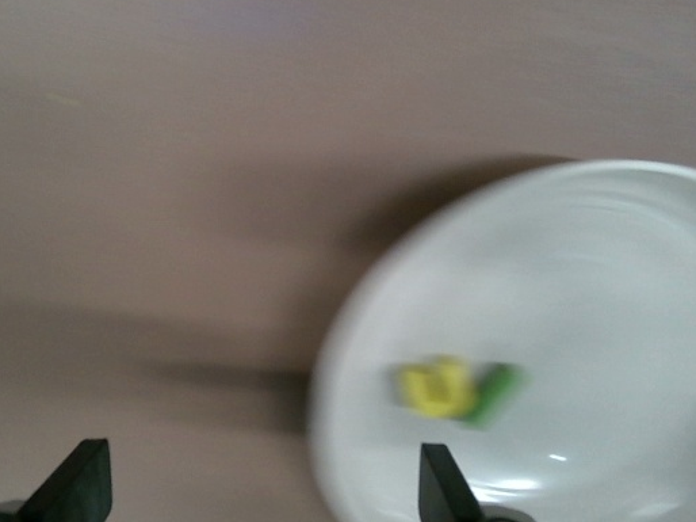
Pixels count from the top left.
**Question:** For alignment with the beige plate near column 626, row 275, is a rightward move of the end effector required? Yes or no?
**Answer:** yes

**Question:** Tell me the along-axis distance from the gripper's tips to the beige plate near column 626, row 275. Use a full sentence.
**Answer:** Moving straight along its axis, the tool tip reaches the level of the beige plate near column 626, row 275 after 0.048 metres.

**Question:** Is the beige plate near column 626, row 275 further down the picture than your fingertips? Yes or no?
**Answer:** No.

